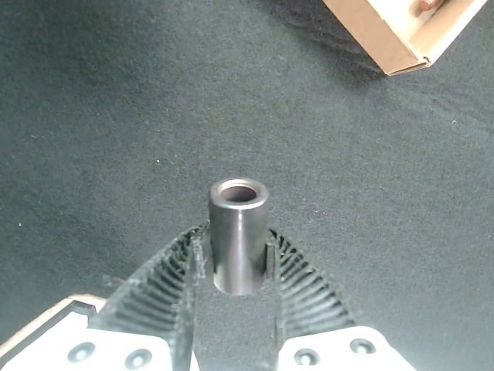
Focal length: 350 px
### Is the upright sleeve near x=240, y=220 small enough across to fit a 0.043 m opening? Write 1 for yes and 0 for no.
1

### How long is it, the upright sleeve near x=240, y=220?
4.2 cm

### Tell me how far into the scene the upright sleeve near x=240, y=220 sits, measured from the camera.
11.3 cm

